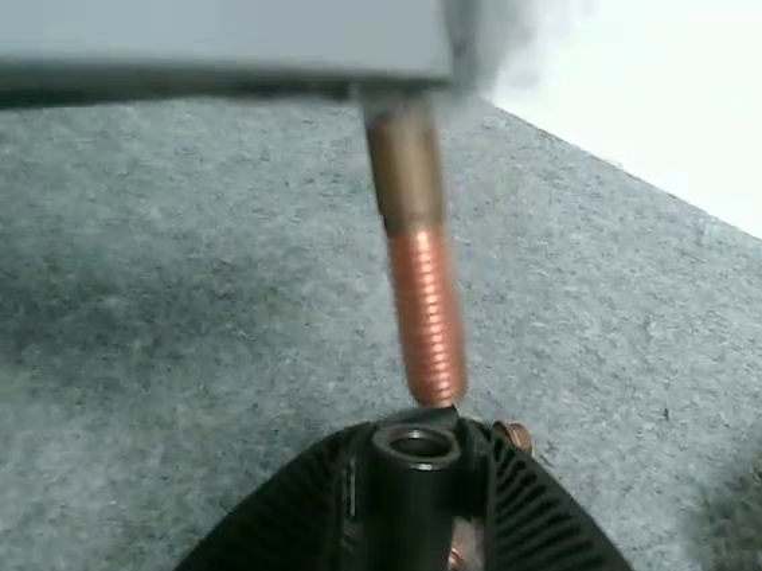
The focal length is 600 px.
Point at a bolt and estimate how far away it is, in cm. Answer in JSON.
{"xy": [419, 309], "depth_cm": 9.4}
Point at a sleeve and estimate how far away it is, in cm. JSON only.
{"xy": [410, 517], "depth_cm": 10.6}
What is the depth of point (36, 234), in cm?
28.0
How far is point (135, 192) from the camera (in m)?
0.32
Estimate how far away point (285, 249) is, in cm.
30.9
